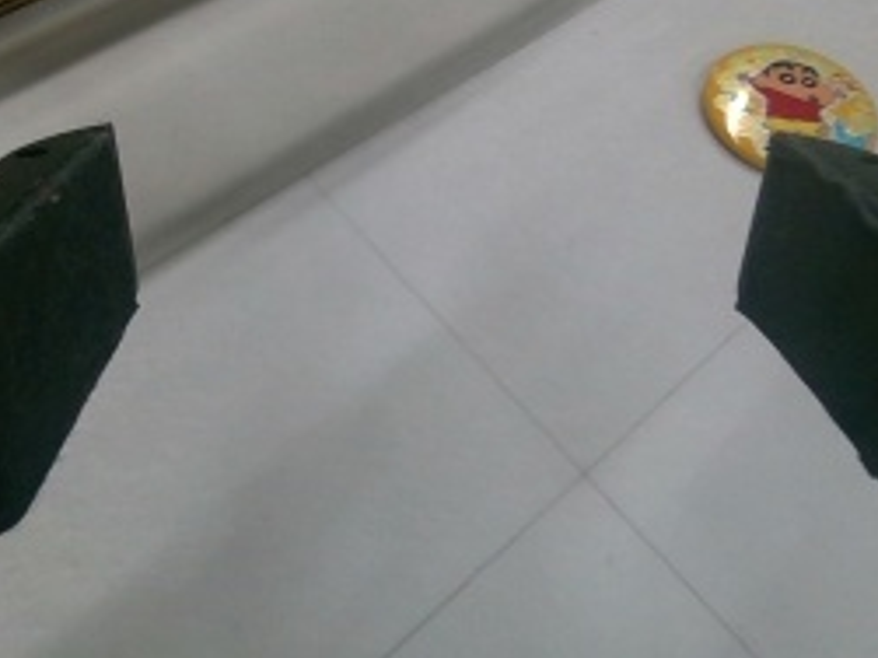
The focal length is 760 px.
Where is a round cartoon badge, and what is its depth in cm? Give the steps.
Location: (781, 92)
Endpoints: (709, 114), (864, 89)
Span in pixels = √((864 - 709)² + (114 - 89)²) = 157 px
Real span ≈ 4.3 cm
Distance = focal length × real span / span in pixels = 760 × 4.3 / 157 = 20.8 cm
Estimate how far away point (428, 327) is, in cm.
16.3
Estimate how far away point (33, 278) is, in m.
0.077
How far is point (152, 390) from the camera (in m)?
0.154
